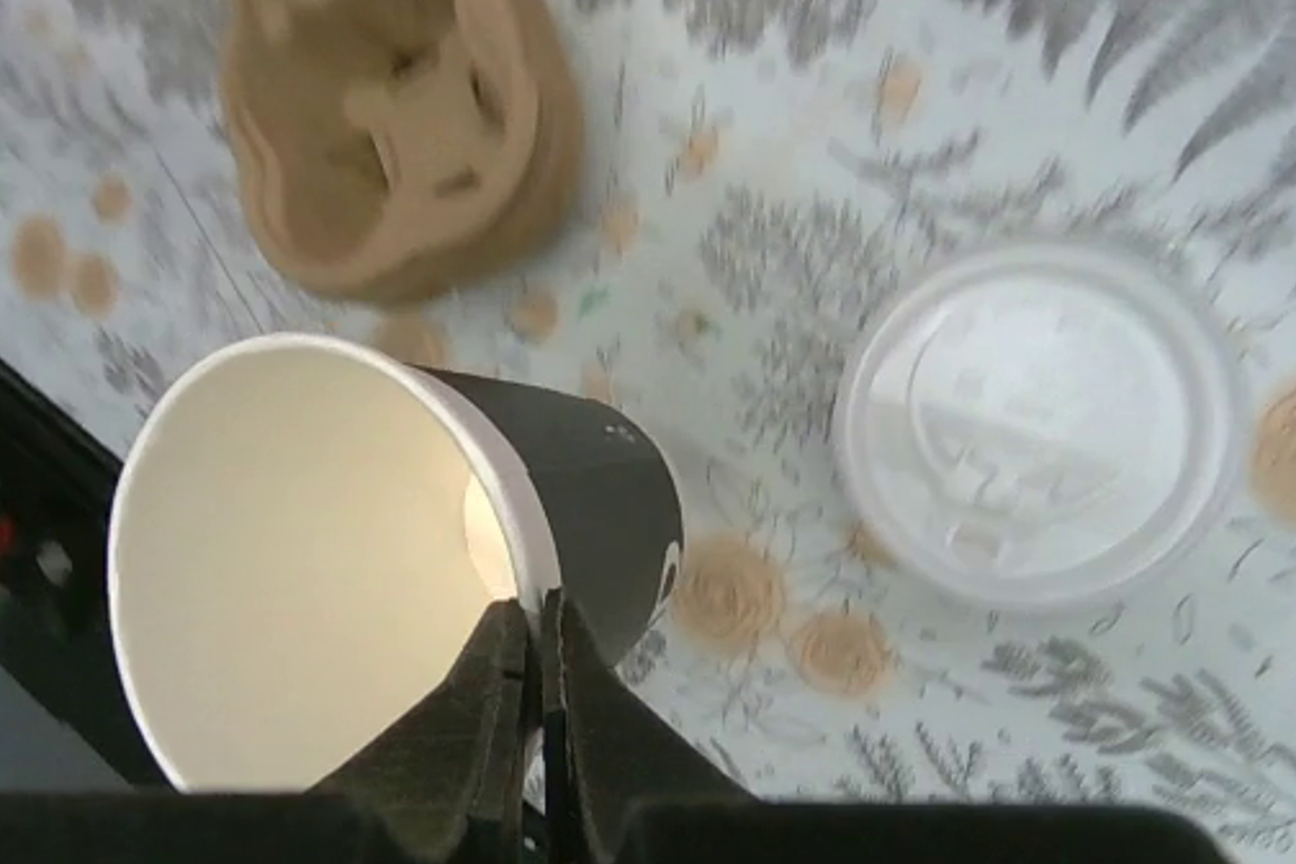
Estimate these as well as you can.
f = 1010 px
1. Scanning the photo from its right edge to its left, does the centre come before or after the lid?
after
2. If I exchange the positions of the cup and the lid, which way does the lid travel in this photo, left or right?
left
